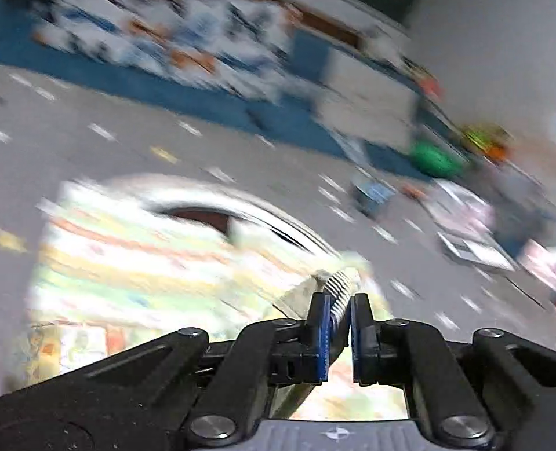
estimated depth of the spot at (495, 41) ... 2.23 metres
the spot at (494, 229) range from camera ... 1.82 metres
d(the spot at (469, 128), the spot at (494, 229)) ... 0.75 metres
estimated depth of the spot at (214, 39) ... 1.80 metres
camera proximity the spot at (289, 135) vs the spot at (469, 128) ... the spot at (289, 135)
